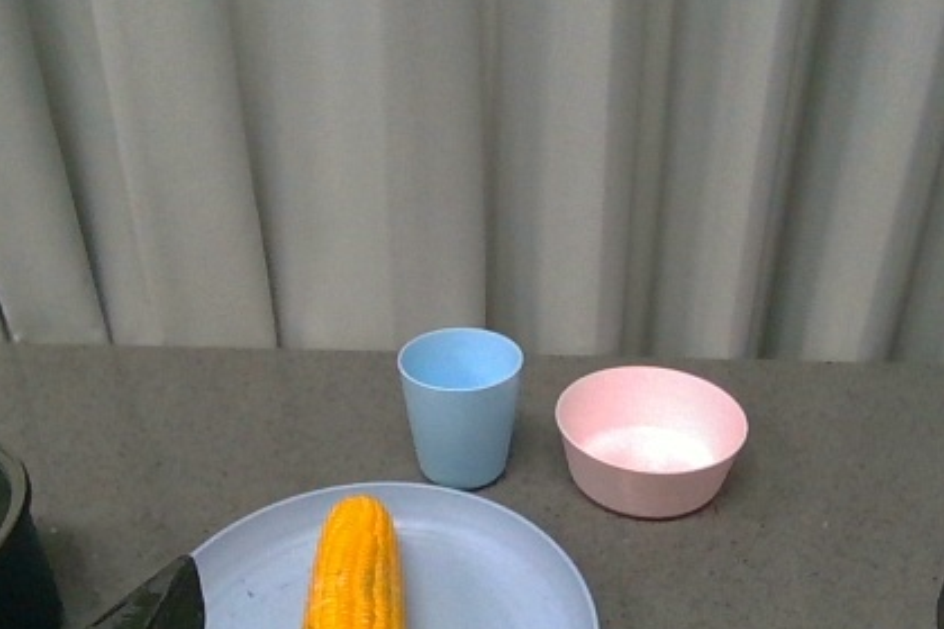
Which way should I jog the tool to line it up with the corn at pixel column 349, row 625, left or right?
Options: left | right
left
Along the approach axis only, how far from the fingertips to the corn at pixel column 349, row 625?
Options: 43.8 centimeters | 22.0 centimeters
22.0 centimeters
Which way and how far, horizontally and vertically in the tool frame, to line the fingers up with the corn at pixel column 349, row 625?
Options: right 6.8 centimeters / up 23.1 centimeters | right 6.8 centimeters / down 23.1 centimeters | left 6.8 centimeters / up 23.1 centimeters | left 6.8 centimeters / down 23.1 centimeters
left 6.8 centimeters / down 23.1 centimeters
